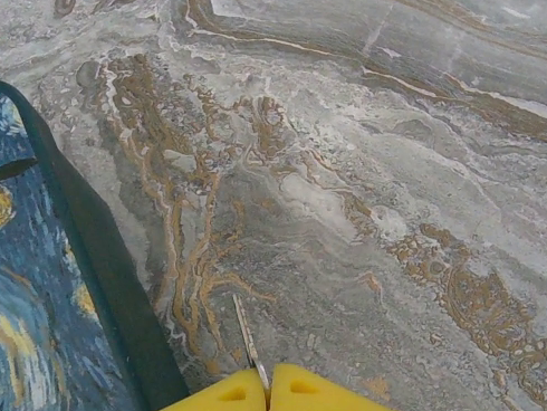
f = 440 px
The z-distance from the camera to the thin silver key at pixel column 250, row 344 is 160 millimetres.
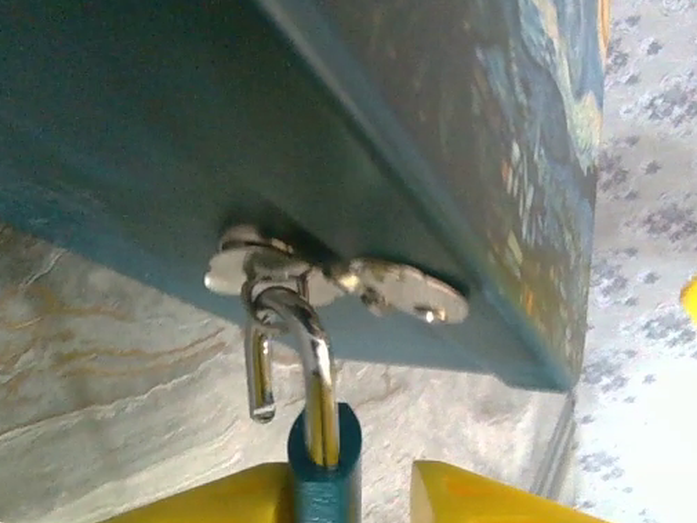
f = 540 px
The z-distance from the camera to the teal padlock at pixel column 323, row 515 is 68 millimetres.
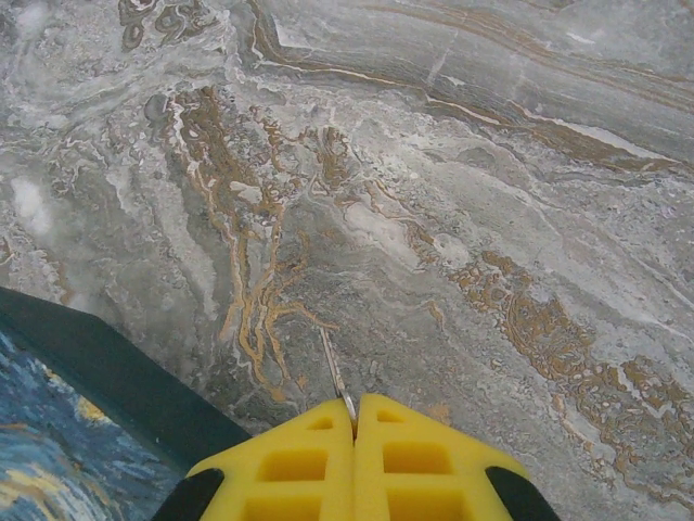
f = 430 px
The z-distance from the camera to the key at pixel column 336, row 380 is 161 millimetres.
